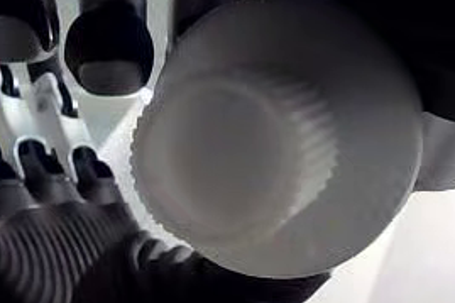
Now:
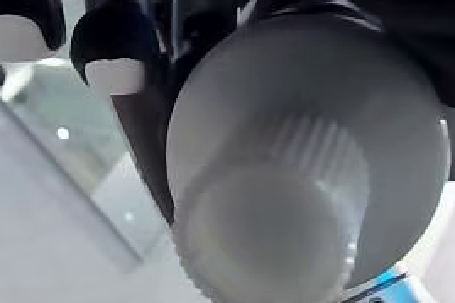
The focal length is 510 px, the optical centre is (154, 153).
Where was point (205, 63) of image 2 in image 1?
moved
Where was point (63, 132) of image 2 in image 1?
hidden
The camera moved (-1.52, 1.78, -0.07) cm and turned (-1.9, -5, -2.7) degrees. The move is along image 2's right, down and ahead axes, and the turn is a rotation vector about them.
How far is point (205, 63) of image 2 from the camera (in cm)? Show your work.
Match in image 1: it moved, so can't triangulate
Depth by eye ≈ 10.9 cm
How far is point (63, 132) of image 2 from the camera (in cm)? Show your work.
Match in image 1: hidden, so can't triangulate
Depth by eye ≈ 67.6 cm
